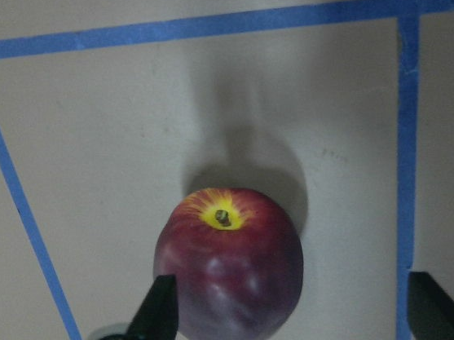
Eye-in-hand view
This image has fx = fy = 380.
claw alignment to the maroon apple located at (x=227, y=262)	Left by 2.8cm / up by 0.2cm.
